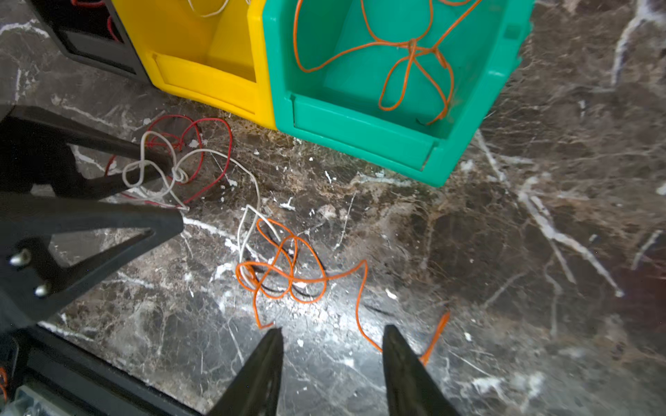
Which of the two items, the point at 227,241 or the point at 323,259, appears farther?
the point at 227,241

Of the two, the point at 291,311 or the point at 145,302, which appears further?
the point at 145,302

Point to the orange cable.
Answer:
(306, 279)

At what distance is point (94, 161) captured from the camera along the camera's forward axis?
0.250 metres

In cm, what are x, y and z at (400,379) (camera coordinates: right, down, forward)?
(2.1, 5.0, 7.2)

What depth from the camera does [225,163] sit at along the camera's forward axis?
21.4 centimetres

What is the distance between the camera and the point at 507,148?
0.539 ft

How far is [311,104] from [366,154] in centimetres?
4.6

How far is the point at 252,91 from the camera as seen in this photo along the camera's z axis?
0.533ft

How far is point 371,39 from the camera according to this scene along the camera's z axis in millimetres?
185

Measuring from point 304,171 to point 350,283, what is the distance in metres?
0.094

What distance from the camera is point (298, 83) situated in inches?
6.12

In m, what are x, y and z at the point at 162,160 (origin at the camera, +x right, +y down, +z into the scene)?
(-0.136, -0.034, 0.187)

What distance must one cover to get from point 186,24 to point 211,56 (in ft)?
0.090

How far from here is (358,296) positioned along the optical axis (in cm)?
18.2

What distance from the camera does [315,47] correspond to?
16.2 cm

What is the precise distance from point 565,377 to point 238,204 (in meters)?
0.264

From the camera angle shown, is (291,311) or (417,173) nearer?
(417,173)
